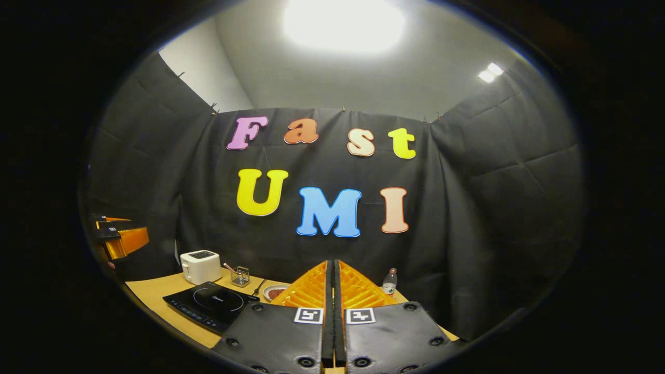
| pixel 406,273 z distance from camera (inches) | 33.6 |
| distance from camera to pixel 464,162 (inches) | 27.0 |
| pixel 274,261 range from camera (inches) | 34.0 |
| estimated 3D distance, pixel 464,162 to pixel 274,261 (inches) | 49.1 |
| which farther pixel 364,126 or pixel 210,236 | pixel 364,126 |
